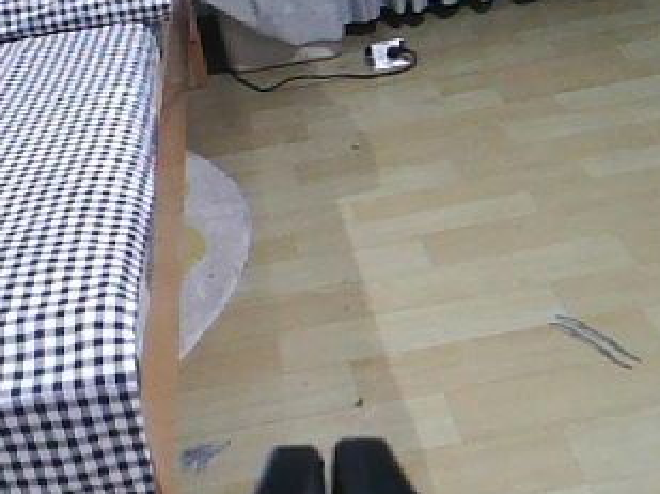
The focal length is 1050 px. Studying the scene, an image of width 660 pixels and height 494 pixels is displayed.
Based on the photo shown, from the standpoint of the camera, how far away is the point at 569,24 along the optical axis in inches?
119.23

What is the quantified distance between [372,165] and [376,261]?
0.44 m

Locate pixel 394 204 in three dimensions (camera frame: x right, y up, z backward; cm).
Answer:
(13.4, 8.9, -221.4)

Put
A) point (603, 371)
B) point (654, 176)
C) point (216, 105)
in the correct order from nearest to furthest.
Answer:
point (603, 371) → point (654, 176) → point (216, 105)

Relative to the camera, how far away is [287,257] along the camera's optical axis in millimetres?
2077

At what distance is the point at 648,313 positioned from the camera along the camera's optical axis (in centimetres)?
175.3

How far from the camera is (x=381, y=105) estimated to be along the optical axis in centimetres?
269.5

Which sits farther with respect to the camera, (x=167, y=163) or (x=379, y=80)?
(x=379, y=80)

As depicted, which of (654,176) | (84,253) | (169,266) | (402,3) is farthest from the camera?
(402,3)

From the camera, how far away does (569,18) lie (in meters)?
3.08

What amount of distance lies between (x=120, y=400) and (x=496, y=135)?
5.235 feet

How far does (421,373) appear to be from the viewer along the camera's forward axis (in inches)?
66.57

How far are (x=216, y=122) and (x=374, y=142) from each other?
474 mm

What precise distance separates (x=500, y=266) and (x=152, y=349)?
3.068 feet

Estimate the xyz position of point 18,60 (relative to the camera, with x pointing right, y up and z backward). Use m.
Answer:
(-0.530, 0.316, -1.810)

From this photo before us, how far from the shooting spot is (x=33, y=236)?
1212mm

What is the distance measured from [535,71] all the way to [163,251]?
5.182 feet

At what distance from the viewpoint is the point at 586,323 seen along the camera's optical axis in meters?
1.75

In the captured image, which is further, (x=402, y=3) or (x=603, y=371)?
(x=402, y=3)

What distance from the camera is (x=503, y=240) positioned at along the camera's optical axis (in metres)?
2.03

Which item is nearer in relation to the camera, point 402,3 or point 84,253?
point 84,253

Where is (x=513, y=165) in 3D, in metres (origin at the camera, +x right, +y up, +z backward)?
(0.398, 0.175, -2.304)

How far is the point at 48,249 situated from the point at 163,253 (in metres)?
0.28
